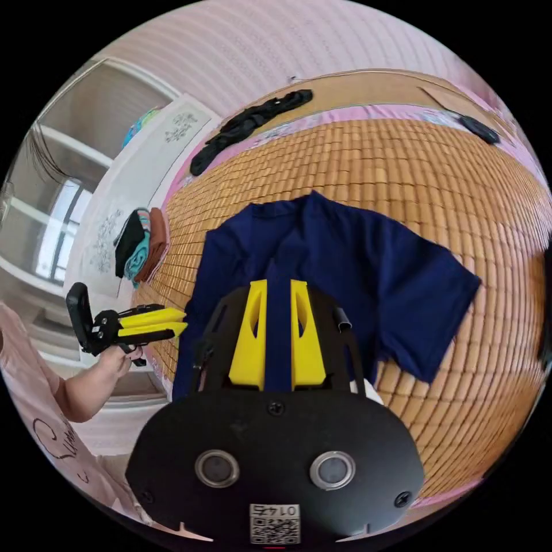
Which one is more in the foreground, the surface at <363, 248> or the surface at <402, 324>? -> Should be the surface at <402, 324>.
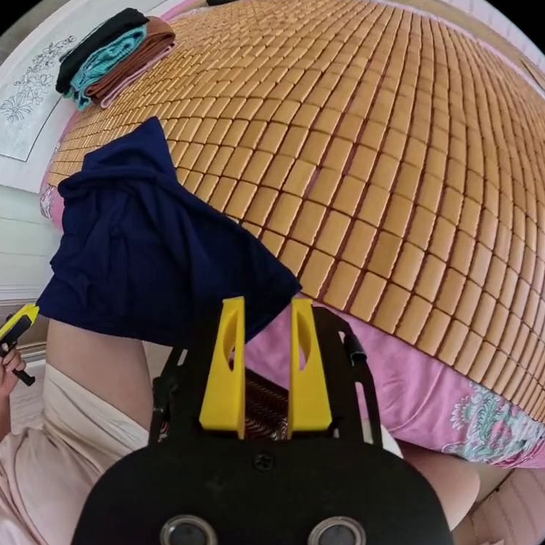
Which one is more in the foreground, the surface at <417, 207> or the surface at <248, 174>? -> Should be the surface at <417, 207>.
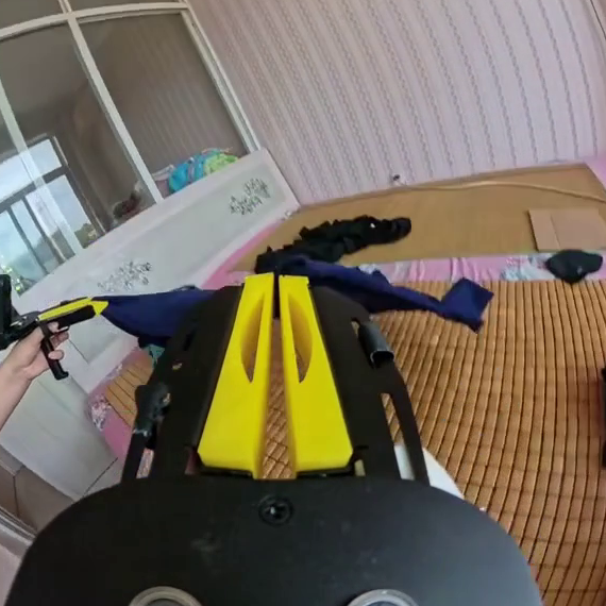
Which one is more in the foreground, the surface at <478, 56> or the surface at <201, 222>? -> Should be the surface at <478, 56>.
